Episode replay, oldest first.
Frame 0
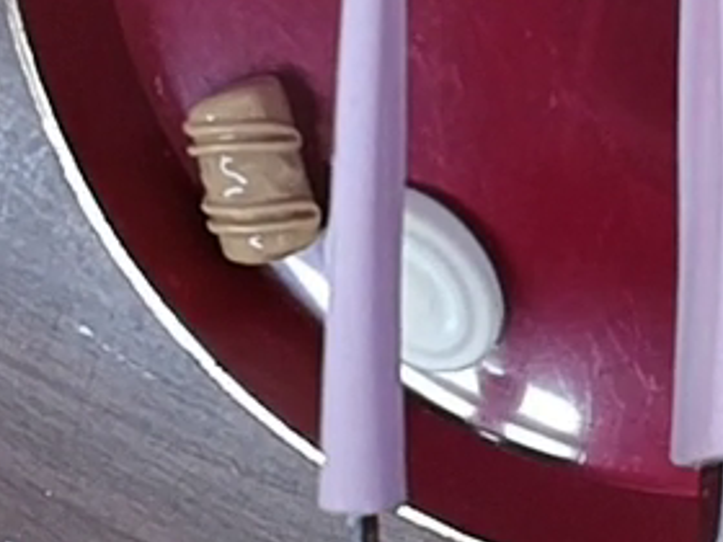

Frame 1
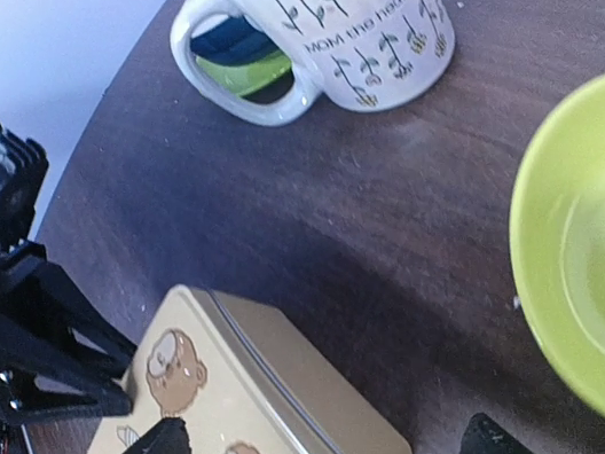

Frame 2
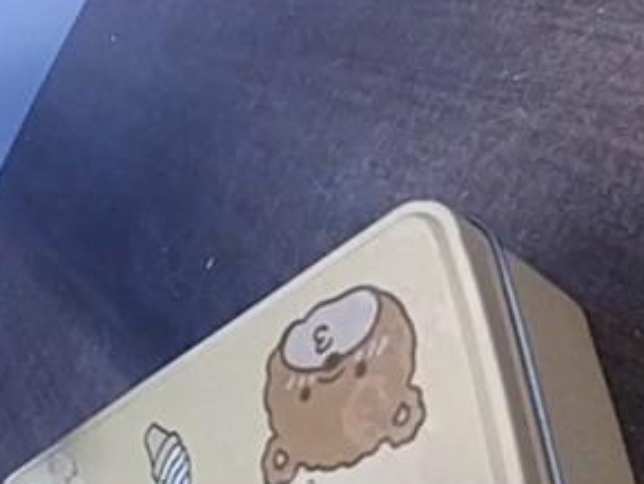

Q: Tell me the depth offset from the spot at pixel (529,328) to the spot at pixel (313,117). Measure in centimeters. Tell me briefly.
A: Estimated 14.0 centimetres.
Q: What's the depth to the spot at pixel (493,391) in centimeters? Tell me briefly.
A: Looks like 11.3 centimetres.
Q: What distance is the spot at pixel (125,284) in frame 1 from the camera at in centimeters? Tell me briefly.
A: 30.0 centimetres or so.
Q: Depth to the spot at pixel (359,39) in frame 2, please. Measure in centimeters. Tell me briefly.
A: Maybe 26.7 centimetres.
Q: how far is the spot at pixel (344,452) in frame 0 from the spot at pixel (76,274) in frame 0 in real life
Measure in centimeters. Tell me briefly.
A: Somewhere around 11.9 centimetres.
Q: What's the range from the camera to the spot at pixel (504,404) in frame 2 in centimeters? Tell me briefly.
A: Close to 11.1 centimetres.
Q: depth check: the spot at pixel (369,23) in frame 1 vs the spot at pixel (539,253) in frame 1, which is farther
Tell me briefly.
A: The spot at pixel (369,23) in frame 1, by depth.
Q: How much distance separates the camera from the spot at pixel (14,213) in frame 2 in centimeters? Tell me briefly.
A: Approximately 49.9 centimetres.
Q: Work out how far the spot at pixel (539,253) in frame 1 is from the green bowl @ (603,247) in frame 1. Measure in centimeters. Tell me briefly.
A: Straight line: 4.2 centimetres.
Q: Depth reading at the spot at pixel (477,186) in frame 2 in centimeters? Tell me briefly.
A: Around 20.1 centimetres.
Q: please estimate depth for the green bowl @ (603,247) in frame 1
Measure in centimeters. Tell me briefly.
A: Looks like 11.5 centimetres.
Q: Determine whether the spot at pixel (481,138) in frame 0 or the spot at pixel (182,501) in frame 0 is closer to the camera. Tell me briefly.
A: Should be the spot at pixel (481,138) in frame 0.
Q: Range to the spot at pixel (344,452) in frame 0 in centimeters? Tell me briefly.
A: It's 7.9 centimetres away.
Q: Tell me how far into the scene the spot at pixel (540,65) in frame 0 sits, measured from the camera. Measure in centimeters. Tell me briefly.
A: Somewhere near 15.2 centimetres.
